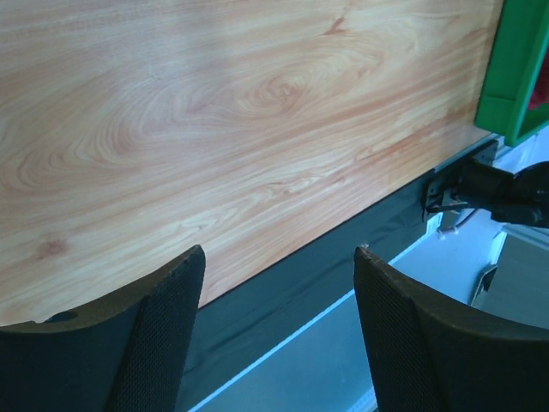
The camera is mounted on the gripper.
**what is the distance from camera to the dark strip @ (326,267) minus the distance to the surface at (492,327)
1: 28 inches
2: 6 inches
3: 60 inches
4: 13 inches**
4

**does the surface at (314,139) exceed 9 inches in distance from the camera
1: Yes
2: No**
1

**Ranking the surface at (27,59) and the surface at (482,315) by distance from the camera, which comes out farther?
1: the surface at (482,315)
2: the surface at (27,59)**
2

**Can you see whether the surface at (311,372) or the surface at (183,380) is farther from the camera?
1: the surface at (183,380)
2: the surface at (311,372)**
2

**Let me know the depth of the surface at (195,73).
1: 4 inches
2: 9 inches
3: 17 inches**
2

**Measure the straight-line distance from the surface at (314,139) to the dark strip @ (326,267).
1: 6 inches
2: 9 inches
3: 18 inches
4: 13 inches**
1

